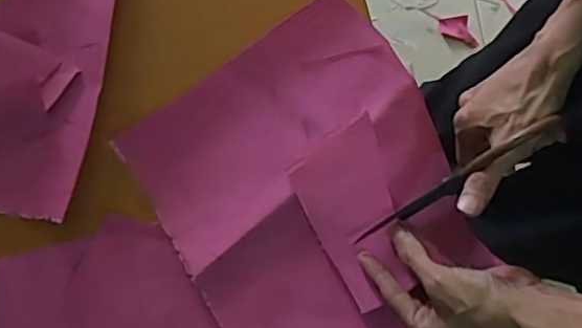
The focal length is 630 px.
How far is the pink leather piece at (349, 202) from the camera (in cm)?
56.8
